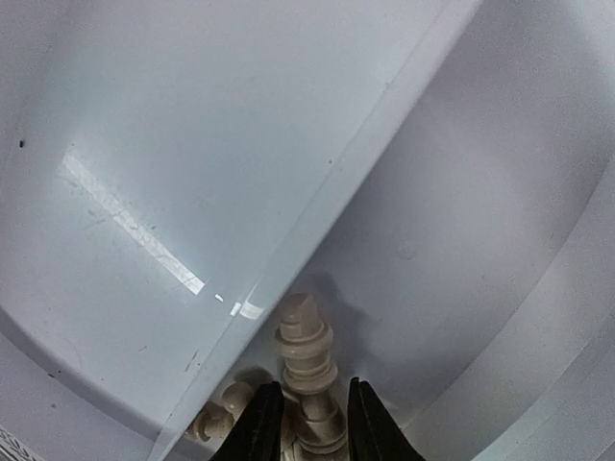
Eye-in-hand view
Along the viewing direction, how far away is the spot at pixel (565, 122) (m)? about 0.078 metres
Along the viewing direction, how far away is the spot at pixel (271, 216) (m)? about 0.086 metres
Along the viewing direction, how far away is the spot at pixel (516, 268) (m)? about 0.090 metres
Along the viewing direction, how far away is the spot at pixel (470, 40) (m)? about 0.073 metres
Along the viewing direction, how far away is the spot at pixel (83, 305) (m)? about 0.094 metres
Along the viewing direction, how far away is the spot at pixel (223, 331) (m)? about 0.095 metres
